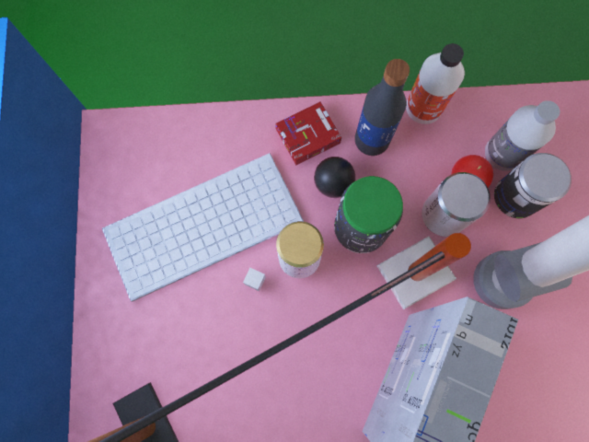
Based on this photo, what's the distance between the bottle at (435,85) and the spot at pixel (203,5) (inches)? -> I get 44.5 inches.
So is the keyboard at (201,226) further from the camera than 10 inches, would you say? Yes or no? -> Yes.
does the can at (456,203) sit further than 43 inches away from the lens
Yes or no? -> No.
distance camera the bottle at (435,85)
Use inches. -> The depth is 31.3 inches.
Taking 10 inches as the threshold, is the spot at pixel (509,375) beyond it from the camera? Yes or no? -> Yes.
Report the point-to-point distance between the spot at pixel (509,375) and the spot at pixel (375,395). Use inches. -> 8.1 inches or so.
